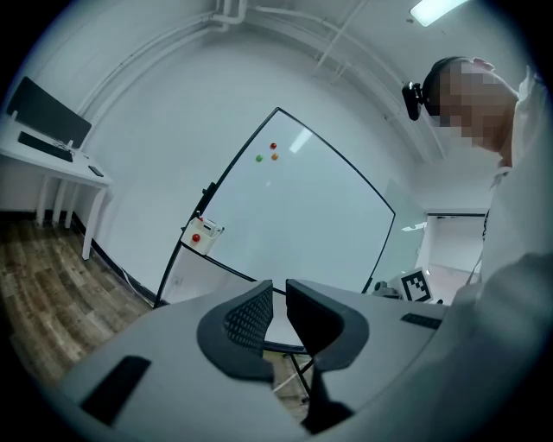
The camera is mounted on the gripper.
Not the pixel distance, the real one: how far is the black-framed whiteboard located at <294, 208> from point <357, 164>, in inches? A rough figure will do.
42 inches

Check whether the black-framed whiteboard located at <294, 208> lies at a greater depth than point <333, 309>. Reply YES or NO.
YES

What distance separates point <333, 309> from point <193, 117>, in inches? A rough figure will do.
55 inches

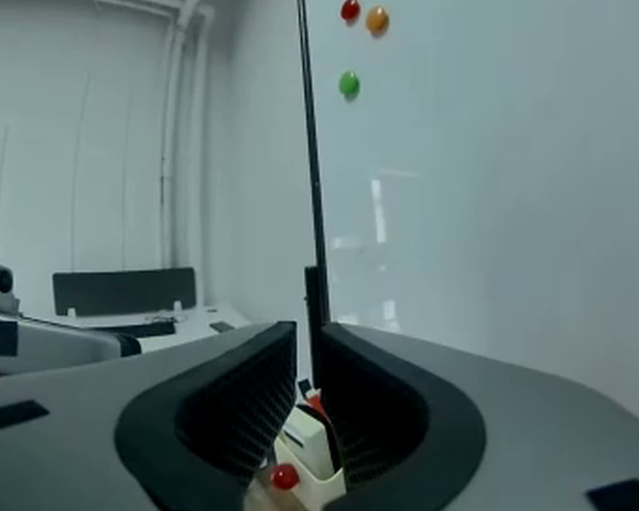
Not the pixel distance, the real one: how far is the box located at <316, 434> from point <190, 12>, in inches? A rough figure will do.
91 inches

Check whether point <85, 250> lies at a greater depth than the box located at <316, 434>. Reply YES or NO.
YES

What distance separates point <166, 23> from point <192, 30>, in inches? A rough figure will do.
8 inches

